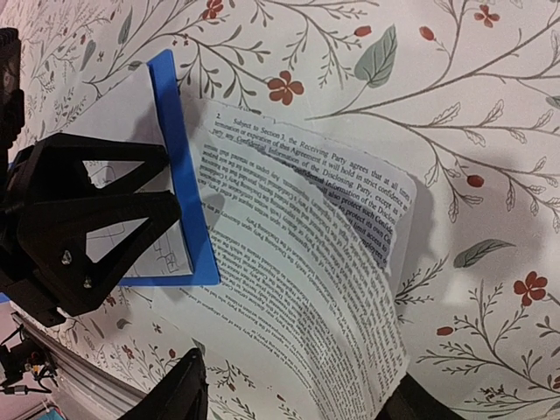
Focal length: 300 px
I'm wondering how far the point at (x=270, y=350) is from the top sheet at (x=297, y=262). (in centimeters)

7.0 cm

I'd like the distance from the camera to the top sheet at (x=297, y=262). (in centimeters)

14.6 cm

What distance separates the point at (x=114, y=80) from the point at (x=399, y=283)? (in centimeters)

24.5 cm

